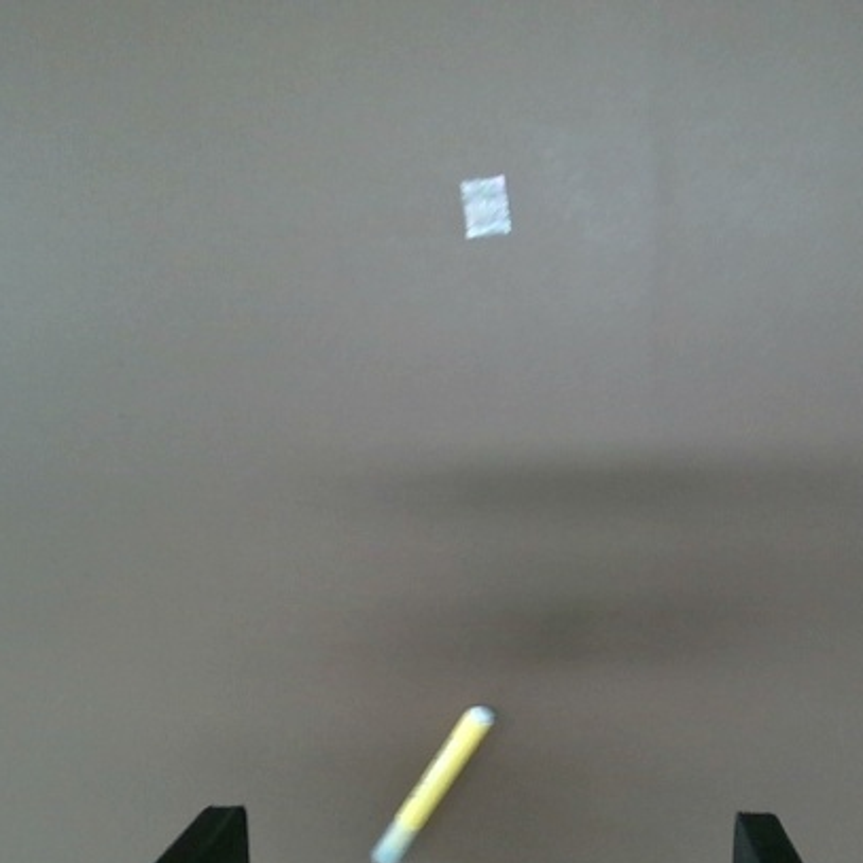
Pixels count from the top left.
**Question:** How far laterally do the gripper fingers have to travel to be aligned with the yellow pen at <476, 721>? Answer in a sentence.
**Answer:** The off-center distance of the yellow pen at <476, 721> from the gripper centerline is 3.4 centimeters left.

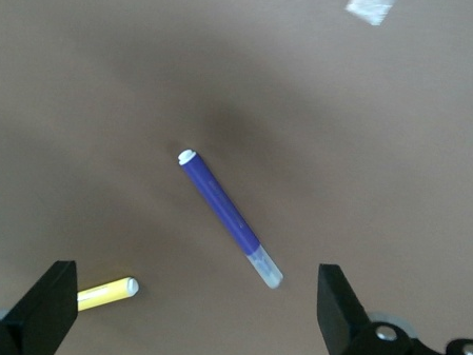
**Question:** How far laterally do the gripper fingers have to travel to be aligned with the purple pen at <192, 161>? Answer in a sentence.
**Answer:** The off-center distance of the purple pen at <192, 161> from the gripper centerline is 1.4 centimeters left.

